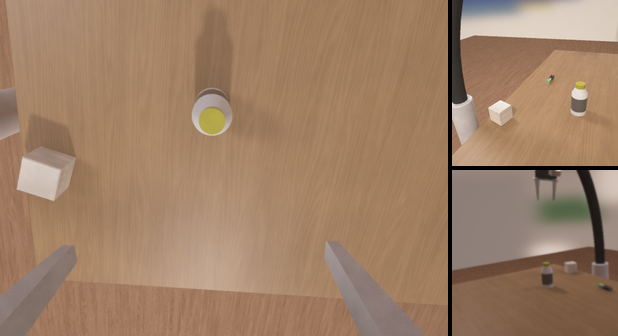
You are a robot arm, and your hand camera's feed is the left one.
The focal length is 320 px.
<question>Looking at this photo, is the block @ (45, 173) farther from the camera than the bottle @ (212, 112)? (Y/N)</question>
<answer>Y.</answer>
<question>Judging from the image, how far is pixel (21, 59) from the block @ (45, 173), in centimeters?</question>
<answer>15.6 centimeters.</answer>
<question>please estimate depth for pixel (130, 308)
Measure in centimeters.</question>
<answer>168.5 centimeters.</answer>
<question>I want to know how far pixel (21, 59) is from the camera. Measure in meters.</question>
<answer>0.428 meters.</answer>
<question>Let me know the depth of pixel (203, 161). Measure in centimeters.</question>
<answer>48.8 centimeters.</answer>
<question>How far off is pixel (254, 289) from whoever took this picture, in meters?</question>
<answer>0.577 meters.</answer>
